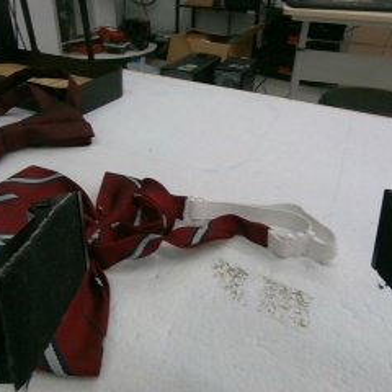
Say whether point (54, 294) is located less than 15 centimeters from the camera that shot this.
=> Yes
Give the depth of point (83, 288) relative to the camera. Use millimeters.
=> 158 millimeters
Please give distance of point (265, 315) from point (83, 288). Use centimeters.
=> 8.3 centimeters
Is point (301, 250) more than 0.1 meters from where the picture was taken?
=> Yes
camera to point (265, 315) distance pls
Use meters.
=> 0.161 meters
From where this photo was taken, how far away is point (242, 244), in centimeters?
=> 20.0 centimeters
